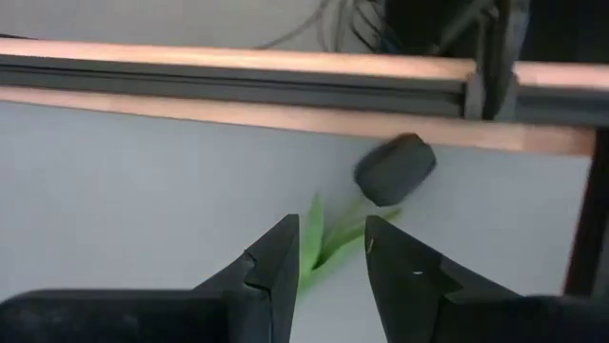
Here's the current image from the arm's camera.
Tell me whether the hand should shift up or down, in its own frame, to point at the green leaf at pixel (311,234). Down
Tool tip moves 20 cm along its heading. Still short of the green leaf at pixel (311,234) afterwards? Nope
